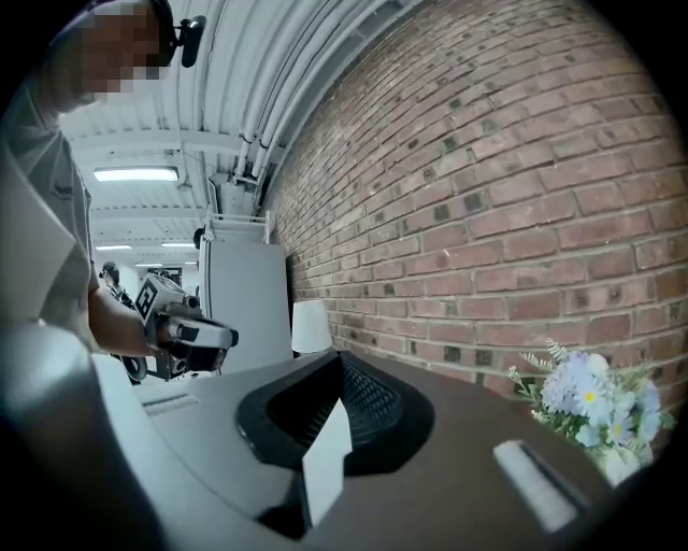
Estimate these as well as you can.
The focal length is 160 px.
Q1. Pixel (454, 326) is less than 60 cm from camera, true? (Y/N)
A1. Y

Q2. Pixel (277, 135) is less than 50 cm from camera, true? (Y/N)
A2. N

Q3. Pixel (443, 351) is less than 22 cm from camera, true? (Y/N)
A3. N

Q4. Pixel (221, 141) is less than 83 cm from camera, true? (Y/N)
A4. N

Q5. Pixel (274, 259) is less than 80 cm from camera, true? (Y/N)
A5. N

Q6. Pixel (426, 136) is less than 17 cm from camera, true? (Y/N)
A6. N

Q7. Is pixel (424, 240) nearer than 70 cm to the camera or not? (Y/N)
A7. Y

